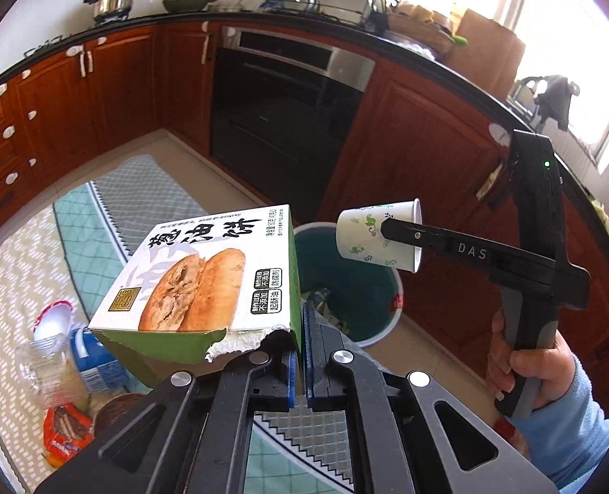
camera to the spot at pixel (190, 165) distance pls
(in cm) 110.9 cm
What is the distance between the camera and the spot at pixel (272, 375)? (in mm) 74 mm
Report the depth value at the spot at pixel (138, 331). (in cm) 8.1 cm
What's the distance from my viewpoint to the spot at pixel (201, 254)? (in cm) 11.7 cm
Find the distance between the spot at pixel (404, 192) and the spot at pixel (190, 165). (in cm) 102.3 cm
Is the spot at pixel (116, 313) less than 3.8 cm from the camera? no
